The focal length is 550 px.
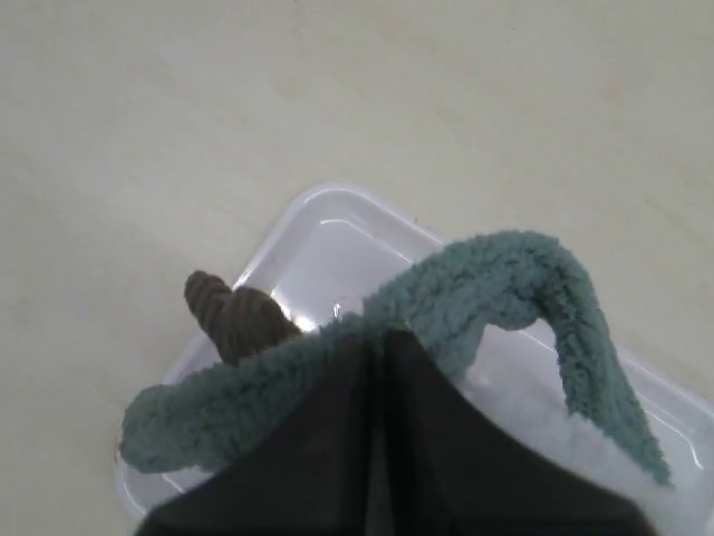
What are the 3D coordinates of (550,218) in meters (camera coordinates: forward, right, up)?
(0.300, 0.106, 0.015)

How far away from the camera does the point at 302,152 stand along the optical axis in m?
0.305

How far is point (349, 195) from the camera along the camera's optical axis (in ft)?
0.981

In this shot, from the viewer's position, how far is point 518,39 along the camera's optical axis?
32.3 centimetres

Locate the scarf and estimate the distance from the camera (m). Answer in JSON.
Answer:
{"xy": [524, 269], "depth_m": 0.140}

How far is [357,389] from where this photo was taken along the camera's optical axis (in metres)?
0.091

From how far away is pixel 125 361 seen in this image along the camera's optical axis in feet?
0.918

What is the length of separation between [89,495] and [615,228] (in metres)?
0.299

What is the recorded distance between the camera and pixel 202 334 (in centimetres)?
28.2

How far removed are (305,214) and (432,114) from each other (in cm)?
9.2

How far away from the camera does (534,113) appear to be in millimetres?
313

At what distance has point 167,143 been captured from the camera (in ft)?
1.001

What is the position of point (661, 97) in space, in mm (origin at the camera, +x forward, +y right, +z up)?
(318, 175, 85)

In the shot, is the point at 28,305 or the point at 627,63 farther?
the point at 627,63

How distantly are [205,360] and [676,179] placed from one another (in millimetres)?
272
